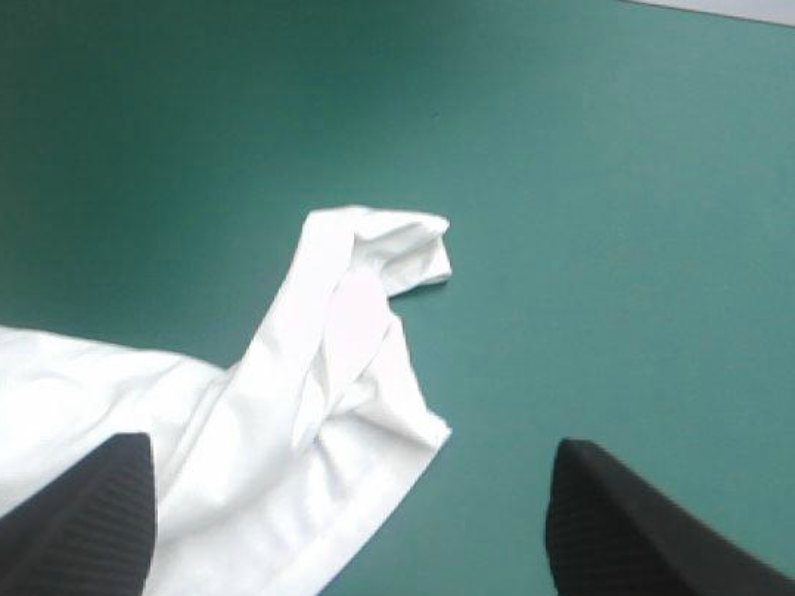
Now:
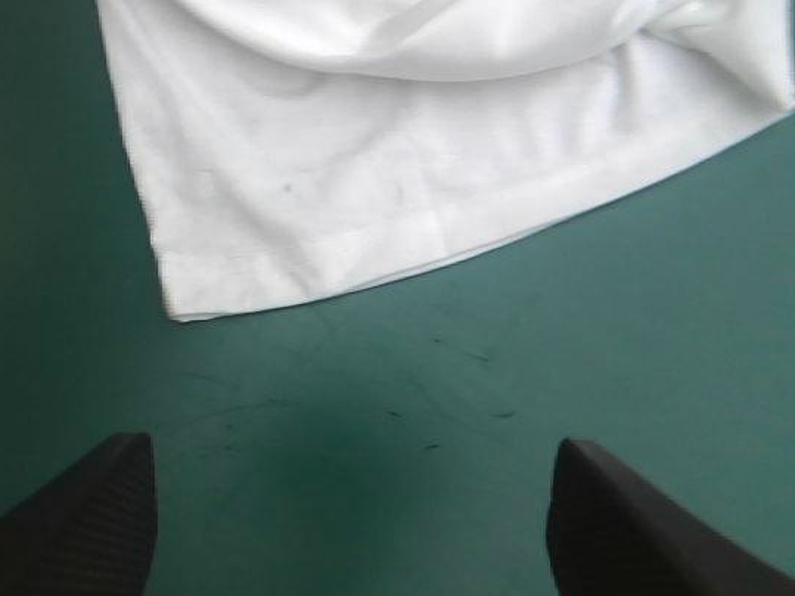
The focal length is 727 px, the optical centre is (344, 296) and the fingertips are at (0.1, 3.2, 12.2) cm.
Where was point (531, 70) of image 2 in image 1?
[250, 497]
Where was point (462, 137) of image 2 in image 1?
[223, 556]
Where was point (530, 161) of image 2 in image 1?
[280, 552]
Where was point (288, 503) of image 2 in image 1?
out of view
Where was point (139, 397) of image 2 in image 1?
out of view
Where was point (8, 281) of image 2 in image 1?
out of view
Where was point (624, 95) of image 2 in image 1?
[331, 470]
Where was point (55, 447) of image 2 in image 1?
out of view
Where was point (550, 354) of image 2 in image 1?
out of view
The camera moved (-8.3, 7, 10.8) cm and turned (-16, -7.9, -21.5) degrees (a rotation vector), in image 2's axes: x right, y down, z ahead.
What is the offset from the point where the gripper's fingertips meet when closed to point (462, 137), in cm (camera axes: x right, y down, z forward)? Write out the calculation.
Same point in image 1: (223, 556)
Lens distortion: small
Without the rotation = (223, 556) rotated by (16, 7.9, 21.5) degrees = (282, 305)
Disparity in x = 282 - 462 = -180 px
Pixels from centre = 282 - 344 = -62 px
Depth = (focal length * move right - pixels from centre * move ahead) / disparity = (727 * (-8.3) - (-62) * 10.8) / (-180) = (-6034.1 - (-669.6)) / (-180) = -5364.5 / (-180) = 29.8 cm
Right of the camera = (x - centre x) * depth / focal length = (462 - 344) * 29.8 / 727 = 4.8 cm
Down from the camera = (y - centre y) * depth / focal length = (137 - 296) * 29.8 / 727 = -6.5 cm
Offset = (right, down, depth) - fingertips = (4.8, -6.5, 29.8) - (0.1, 3.2, 12.2) = (4.7, -9.7, 17.6) cm
If I closed now, would that point be between the fingertips? no
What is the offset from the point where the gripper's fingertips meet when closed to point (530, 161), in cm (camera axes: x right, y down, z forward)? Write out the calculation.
Same point in image 1: (280, 552)
Lens distortion: small
Without the rotation = (280, 552) rotated by (16, 7.9, 21.5) degrees = (332, 322)
Disparity in x = 332 - 530 = -198 px
Pixels from centre = 332 - 344 = -12 px
Depth = (focal length * move right - pixels from centre * move ahead) / disparity = (727 * (-8.3) - (-12) * 10.8) / (-198) = (-6034.1 - (-129.6)) / (-198) = -5904.5 / (-198) = 29.8 cm
Right of the camera = (x - centre x) * depth / focal length = (530 - 344) * 29.8 / 727 = 7.6 cm
Down from the camera = (y - centre y) * depth / focal length = (161 - 296) * 29.8 / 727 = -5.5 cm
Offset = (right, down, depth) - fingertips = (7.6, -5.5, 29.8) - (0.1, 3.2, 12.2) = (7.5, -8.7, 17.6) cm
If I closed now, would that point be between the fingertips? no
